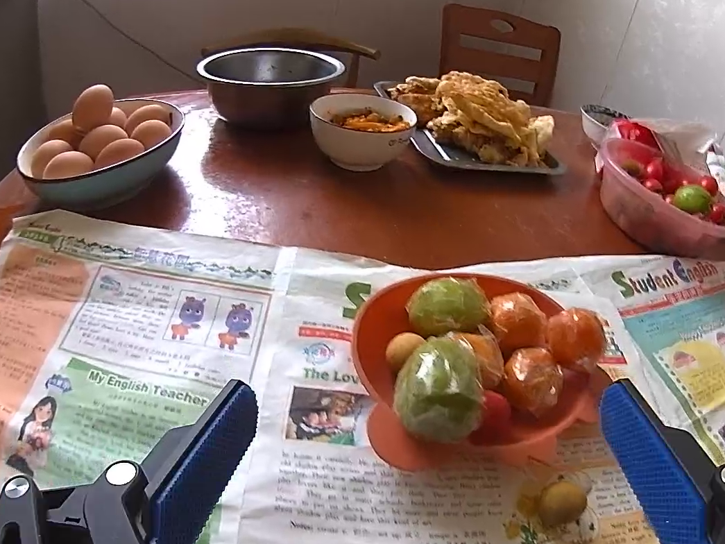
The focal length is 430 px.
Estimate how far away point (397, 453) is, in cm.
19.5
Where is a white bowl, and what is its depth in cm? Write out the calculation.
Location: (355, 150)
Opposite edges: (312, 132), (413, 132)
Apparent size = 413 − 312 = 101 px
Physical size ≈ 10.2 cm
Distance from the camera = focal length × physical size ÷ apparent size = 430 × 10.2 ÷ 101 = 43.4 cm
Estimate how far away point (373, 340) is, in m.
0.253
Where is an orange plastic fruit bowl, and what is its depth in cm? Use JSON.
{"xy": [529, 438], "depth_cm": 21.7}
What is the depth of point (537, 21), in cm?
125.9
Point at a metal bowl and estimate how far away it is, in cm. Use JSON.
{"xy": [270, 87], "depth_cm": 41.2}
